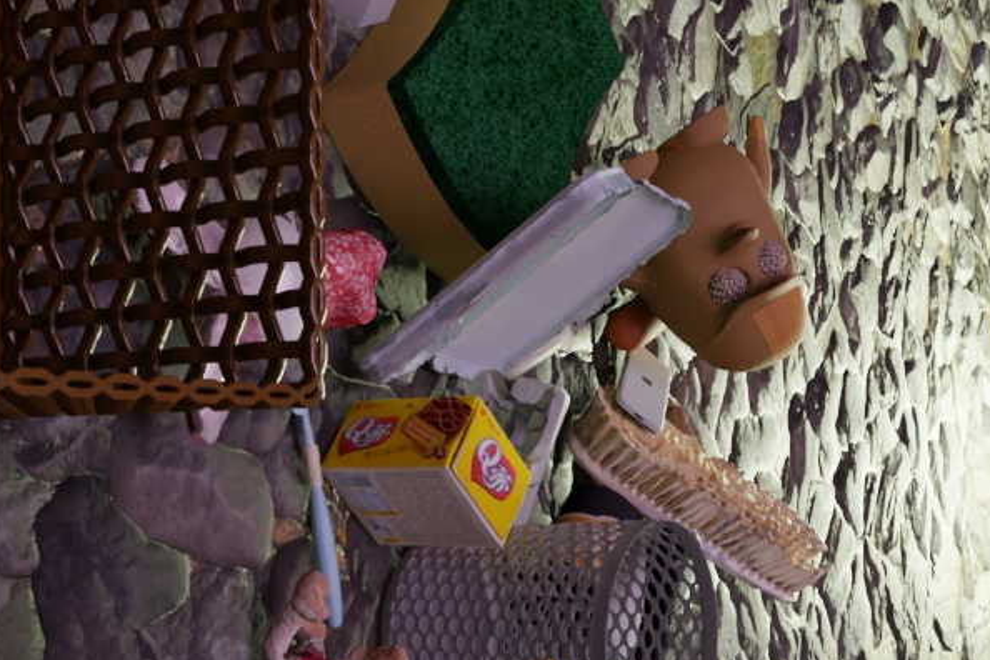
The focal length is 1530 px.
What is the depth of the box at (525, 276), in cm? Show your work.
Edge pixels: (383, 382), (634, 179)
Real size across the line of sight ≈ 21.7 cm
Size in pixels = √((634 − 383)² + (382 − 179)²) = 323 px
Depth = focal length × real size / size in pixels = 1530 × 21.7 / 323 = 102.8 cm
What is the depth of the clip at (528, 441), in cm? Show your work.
Edge pixels: (485, 378), (512, 528)
Real size across the line of sight ≈ 11.1 cm
Size in pixels = √((512 − 485)² + (528 − 378)²) = 152 px
Depth = focal length × real size / size in pixels = 1530 × 11.1 / 152 = 111.7 cm
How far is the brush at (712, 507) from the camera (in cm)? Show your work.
Edge pixels: (583, 411), (822, 576)
Real size across the line of sight ≈ 24.1 cm
Size in pixels = √((822 − 583)² + (576 − 411)²) = 290 px
Depth = focal length × real size / size in pixels = 1530 × 24.1 / 290 = 127.1 cm
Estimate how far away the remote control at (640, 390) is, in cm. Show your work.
Edge pixels: (652, 352), (640, 423)
Real size across the line of sight ≈ 6.0 cm
Size in pixels = √((652 − 640)² + (423 − 352)²) = 72 px
Depth = focal length × real size / size in pixels = 1530 × 6.0 / 72 = 127.5 cm
